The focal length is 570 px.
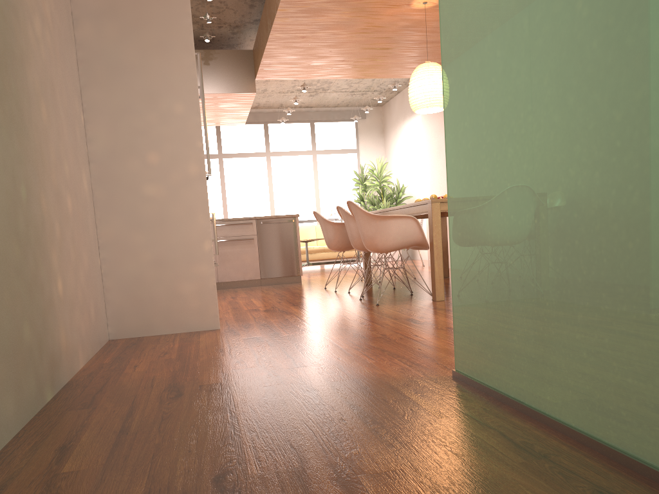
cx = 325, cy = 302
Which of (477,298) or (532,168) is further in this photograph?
(477,298)

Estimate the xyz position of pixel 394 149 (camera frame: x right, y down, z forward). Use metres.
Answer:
(1.48, -3.29, 12.23)

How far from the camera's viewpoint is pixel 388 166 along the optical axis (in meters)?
12.7

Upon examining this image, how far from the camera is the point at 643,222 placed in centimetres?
120

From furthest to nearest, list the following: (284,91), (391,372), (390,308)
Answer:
(284,91)
(390,308)
(391,372)

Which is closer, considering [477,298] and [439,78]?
[477,298]

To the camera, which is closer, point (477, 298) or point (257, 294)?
point (477, 298)

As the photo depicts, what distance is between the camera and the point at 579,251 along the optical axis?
141cm

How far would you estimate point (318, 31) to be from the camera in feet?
20.2

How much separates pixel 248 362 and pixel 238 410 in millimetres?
777

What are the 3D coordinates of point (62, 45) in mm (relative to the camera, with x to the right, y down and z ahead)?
(-1454, -1424, 3147)

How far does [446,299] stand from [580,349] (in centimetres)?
322

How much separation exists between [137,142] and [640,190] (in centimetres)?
318

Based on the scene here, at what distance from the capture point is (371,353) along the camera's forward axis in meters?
2.74

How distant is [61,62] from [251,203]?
9.28m

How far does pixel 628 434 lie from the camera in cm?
130

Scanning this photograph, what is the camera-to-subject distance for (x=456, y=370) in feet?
7.18

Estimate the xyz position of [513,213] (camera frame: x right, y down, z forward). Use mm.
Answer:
(560, -264, 1687)

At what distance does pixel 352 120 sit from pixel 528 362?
11.7 metres

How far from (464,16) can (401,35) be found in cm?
508

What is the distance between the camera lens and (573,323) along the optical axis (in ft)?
4.79

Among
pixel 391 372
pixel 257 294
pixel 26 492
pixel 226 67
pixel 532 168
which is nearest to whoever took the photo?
pixel 26 492

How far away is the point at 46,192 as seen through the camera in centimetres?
251
